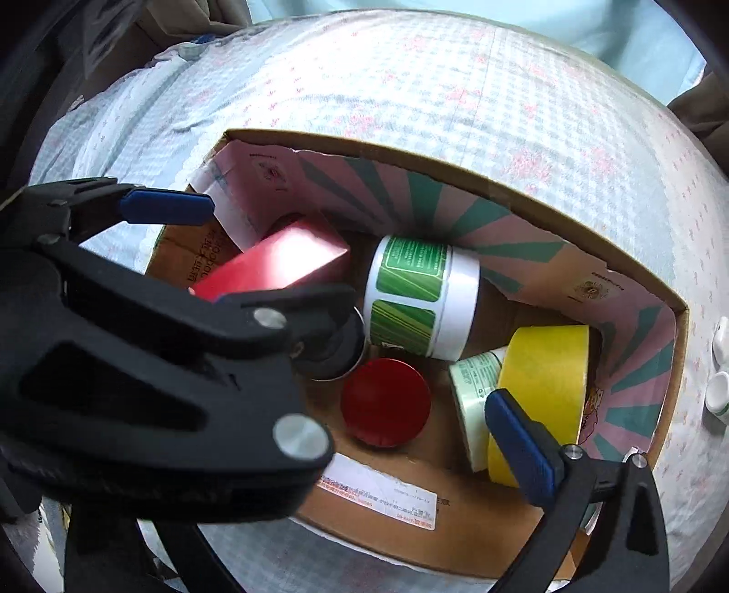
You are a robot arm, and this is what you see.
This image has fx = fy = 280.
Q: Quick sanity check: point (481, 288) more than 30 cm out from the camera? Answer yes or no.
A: No
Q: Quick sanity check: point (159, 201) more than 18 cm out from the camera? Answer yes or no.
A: No
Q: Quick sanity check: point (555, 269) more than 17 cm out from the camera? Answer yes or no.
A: No
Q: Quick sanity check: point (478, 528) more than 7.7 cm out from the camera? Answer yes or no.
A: Yes
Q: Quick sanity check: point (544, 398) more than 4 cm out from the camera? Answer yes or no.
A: Yes
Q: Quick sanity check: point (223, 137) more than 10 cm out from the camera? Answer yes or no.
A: Yes
